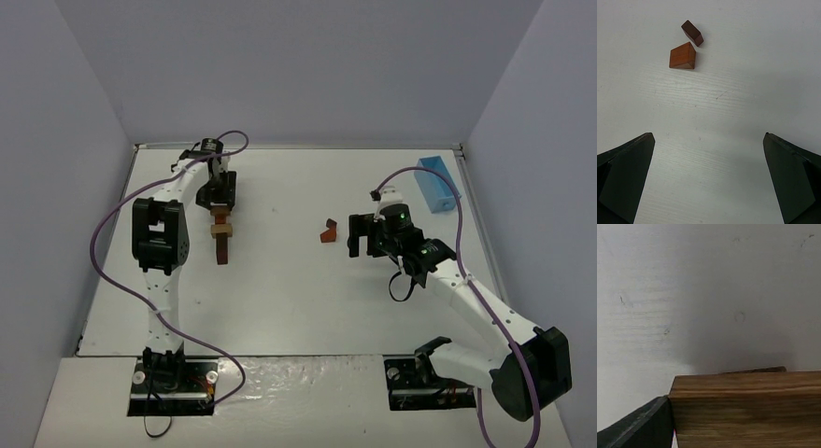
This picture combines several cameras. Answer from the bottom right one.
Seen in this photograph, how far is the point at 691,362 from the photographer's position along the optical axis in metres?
0.167

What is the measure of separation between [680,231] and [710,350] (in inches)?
1.89

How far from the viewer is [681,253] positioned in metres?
0.147

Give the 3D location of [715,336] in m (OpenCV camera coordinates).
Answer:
(0.003, 0.000, 0.160)

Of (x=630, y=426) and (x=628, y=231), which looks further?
(x=628, y=231)

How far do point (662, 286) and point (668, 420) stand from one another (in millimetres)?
49

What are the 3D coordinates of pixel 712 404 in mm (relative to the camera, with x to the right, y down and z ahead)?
(1, 24, 140)

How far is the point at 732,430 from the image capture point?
14.3 cm

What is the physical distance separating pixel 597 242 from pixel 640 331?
0.036 m

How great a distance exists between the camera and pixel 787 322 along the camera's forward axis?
0.153 metres

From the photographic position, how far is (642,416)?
12.4 cm

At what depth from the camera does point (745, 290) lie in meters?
0.149

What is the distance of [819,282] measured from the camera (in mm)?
144

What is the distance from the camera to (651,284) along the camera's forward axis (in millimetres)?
154

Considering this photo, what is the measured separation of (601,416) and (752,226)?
0.358 feet

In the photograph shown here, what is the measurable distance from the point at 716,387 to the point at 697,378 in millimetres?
11

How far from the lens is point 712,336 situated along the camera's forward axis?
0.160 m

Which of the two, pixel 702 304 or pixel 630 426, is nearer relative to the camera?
pixel 630 426

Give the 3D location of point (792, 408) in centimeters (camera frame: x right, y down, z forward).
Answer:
(2.9, 2.6, 13.6)
